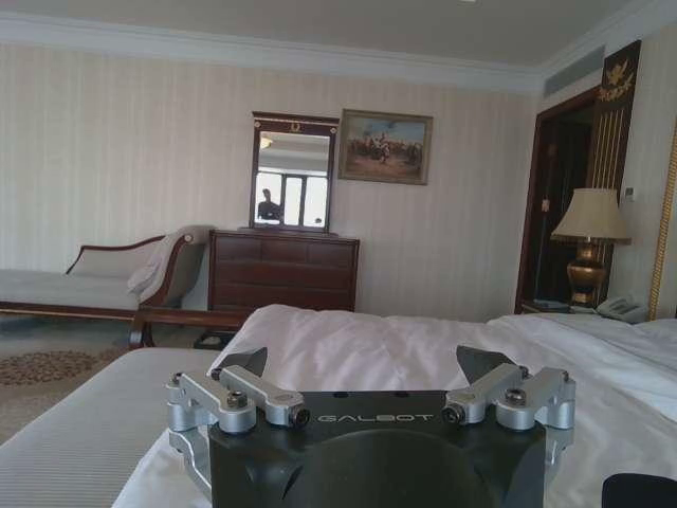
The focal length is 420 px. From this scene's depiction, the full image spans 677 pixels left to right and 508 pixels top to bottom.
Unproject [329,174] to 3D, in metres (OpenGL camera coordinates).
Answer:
(-0.095, 0.748, -3.652)

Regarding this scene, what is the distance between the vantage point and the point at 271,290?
10.701 ft

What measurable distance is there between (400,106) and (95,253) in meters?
2.904

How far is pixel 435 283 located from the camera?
385.5cm

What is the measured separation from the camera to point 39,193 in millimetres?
3527

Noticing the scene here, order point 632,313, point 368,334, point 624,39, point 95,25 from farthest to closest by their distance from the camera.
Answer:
point 95,25, point 624,39, point 632,313, point 368,334

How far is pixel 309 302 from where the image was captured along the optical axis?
10.786ft

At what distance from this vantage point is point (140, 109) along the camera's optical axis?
3.524m

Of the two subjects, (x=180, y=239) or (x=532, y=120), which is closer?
(x=180, y=239)

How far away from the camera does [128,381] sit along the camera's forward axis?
4.416ft

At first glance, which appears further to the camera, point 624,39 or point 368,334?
point 624,39

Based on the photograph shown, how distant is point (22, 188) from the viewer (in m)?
3.514

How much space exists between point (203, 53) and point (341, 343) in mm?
3178

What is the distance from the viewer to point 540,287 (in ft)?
12.379

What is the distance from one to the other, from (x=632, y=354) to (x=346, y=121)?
2.949 meters

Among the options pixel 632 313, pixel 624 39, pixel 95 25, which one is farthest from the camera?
pixel 95 25

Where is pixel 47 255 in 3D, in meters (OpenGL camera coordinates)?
(-2.534, 0.035, -3.577)

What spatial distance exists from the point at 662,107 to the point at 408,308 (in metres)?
2.329

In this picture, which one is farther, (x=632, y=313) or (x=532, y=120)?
(x=532, y=120)

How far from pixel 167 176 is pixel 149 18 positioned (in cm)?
121.3

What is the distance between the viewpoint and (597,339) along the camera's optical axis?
4.486ft

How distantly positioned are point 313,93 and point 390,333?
2.745 metres

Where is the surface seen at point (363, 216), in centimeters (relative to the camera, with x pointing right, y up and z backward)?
(20.6, 38.8, -375.2)
